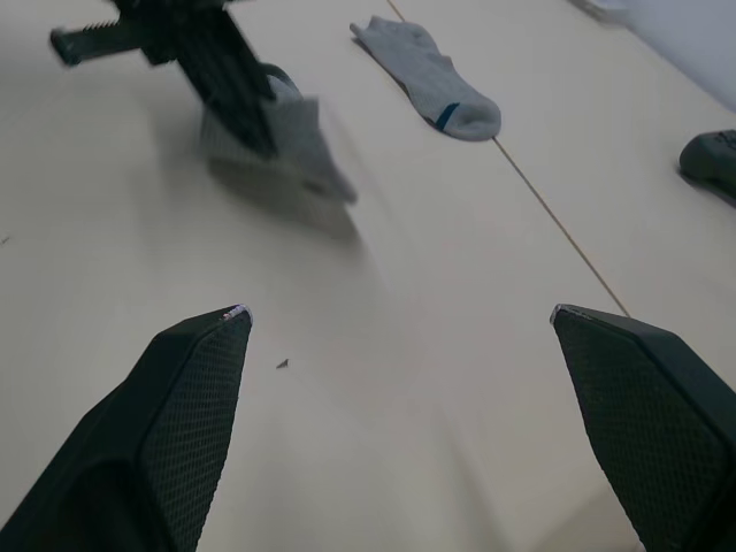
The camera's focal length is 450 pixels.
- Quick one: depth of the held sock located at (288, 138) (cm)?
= 25.1
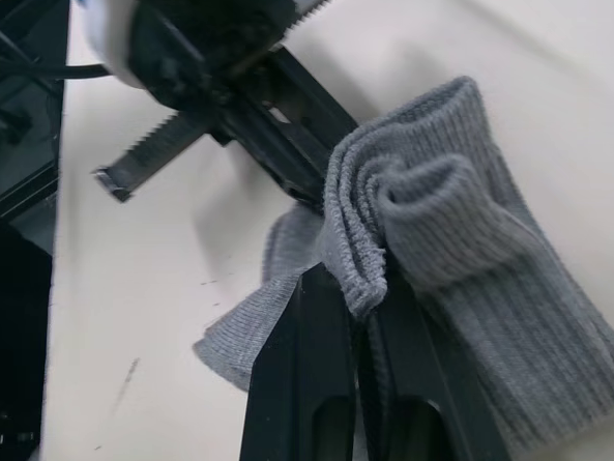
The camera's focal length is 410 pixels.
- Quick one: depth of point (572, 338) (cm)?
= 7.4
